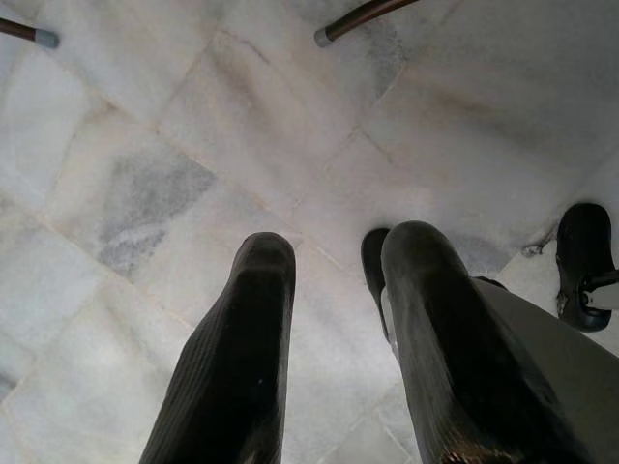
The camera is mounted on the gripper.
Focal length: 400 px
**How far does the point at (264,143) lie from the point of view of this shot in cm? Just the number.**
63.9

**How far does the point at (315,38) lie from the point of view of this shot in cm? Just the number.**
61.4

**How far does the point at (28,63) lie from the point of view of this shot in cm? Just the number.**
66.9

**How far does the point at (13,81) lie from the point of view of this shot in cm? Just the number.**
67.5

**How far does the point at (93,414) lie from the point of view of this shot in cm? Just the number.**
72.5

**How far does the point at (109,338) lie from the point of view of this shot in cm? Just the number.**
70.4

